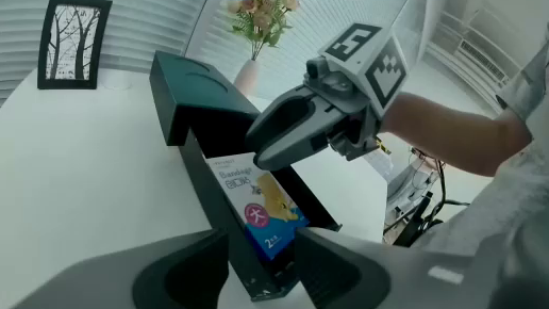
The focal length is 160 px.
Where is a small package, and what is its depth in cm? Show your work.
Pixel: (260, 200)
Edge pixels: (220, 157), (289, 242)
Size in pixels = √((289 − 220)² + (242 − 157)²) = 109 px
Actual size ≈ 13.2 cm
Depth = focal length × actual size / size in pixels = 160 × 13.2 / 109 = 19.4 cm
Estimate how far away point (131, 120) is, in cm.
19.7
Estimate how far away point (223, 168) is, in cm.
19.2
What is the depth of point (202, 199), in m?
0.164
